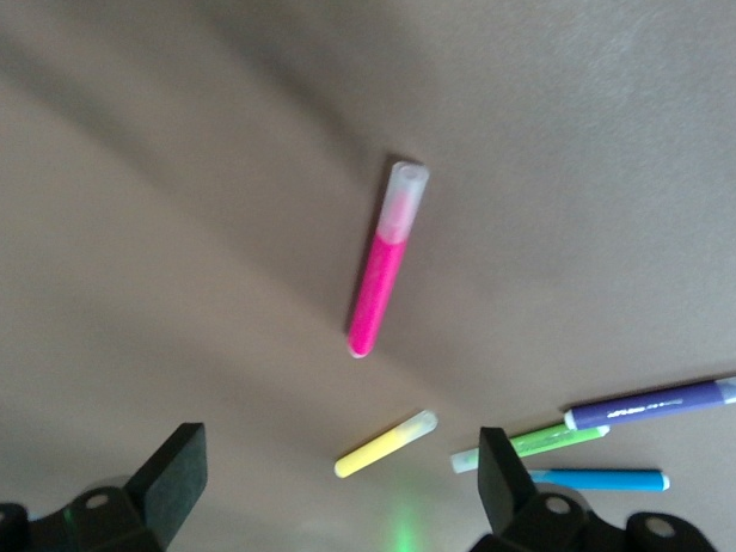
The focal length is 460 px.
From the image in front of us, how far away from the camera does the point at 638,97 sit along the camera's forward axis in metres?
0.17

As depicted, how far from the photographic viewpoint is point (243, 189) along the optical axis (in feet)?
0.70

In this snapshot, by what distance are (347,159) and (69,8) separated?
0.11 metres

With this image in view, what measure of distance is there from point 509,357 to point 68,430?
39.0cm

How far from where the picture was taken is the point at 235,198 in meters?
0.22

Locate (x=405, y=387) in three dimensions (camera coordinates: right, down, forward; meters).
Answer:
(0.026, 0.079, 0.325)

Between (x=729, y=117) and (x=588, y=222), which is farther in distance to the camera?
(x=588, y=222)

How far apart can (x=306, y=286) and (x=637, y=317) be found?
186mm

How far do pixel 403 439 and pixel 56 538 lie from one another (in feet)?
0.94

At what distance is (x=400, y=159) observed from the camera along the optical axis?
0.20 m

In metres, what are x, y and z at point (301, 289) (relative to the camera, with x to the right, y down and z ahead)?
(-0.037, 0.008, 0.259)

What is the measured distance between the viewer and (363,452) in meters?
0.39

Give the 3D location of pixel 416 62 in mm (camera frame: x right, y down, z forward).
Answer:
(17, -77, 167)

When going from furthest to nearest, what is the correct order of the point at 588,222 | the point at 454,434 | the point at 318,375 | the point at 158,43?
1. the point at 454,434
2. the point at 318,375
3. the point at 588,222
4. the point at 158,43

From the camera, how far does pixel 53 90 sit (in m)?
0.18

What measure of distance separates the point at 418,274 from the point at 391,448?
189 mm

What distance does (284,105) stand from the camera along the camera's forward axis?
0.18 m

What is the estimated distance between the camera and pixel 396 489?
46.4 centimetres

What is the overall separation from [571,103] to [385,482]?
392mm

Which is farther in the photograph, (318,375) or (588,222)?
(318,375)

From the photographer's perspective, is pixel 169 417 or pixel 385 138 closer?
pixel 385 138

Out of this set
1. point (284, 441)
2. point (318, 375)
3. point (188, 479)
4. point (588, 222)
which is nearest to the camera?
point (188, 479)

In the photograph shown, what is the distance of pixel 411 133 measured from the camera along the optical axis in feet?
0.61
